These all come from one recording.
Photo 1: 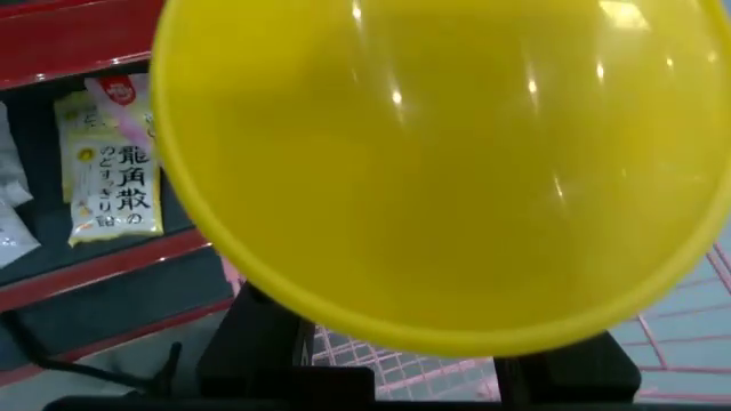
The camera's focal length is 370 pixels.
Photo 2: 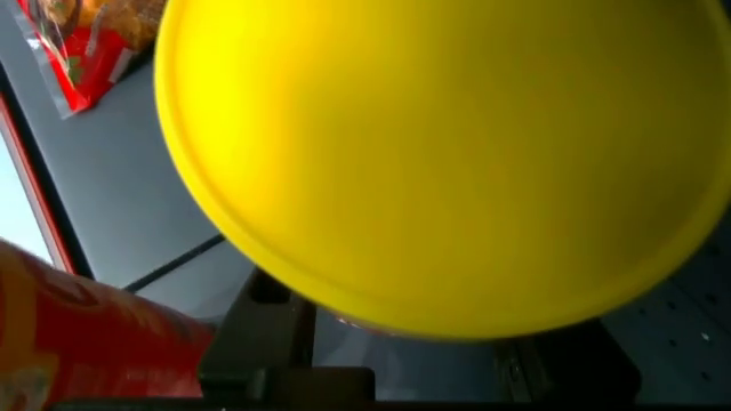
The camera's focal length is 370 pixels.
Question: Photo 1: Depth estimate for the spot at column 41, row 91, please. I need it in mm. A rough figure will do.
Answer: 605

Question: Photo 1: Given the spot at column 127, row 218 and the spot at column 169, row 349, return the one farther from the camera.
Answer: spot at column 169, row 349

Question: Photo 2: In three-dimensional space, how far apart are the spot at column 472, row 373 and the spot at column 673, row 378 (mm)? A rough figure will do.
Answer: 128

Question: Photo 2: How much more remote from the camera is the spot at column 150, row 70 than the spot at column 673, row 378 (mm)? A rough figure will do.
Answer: 81

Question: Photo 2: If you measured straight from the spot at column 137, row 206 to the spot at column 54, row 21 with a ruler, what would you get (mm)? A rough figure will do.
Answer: 145

